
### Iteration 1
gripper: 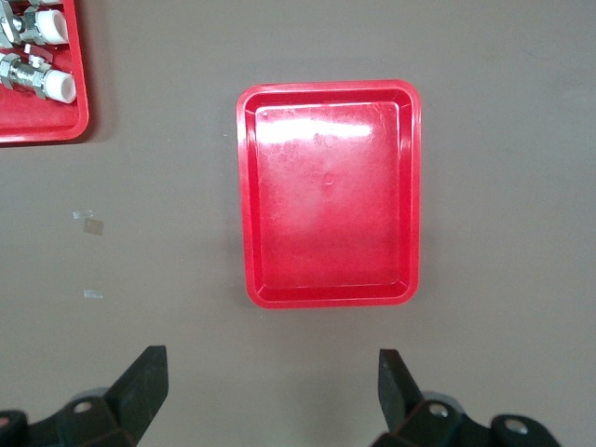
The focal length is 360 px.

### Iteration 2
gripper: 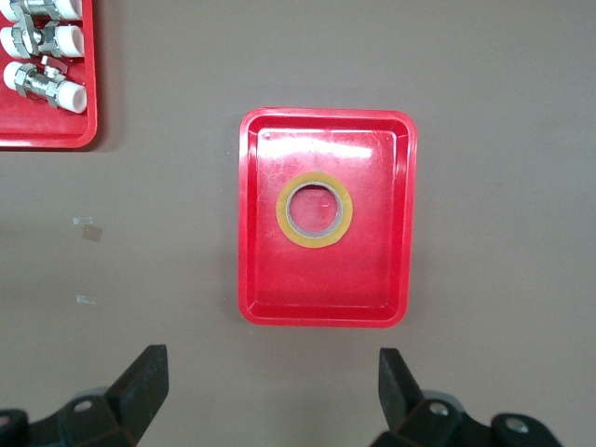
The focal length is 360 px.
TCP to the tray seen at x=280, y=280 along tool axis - 41.9 centimeters
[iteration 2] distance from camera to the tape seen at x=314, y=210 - 57.8 centimeters
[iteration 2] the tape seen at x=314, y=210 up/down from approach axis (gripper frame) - up: 3.5 centimeters
